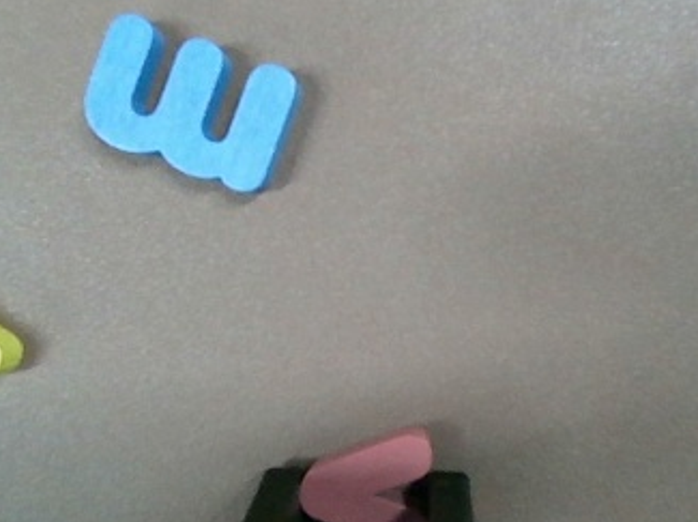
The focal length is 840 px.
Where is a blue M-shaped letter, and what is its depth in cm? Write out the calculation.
Position in the image: (179, 129)
Edge pixels: (95, 71), (285, 138)
Size in the image = √((285 − 95)² + (138 − 71)²) = 201 px
Physical size ≈ 3.6 cm
Distance from the camera = focal length × physical size / size in the image = 840 × 3.6 / 201 = 15.0 cm
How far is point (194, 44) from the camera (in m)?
0.149
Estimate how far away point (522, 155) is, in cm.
15.6
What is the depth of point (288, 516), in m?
0.145
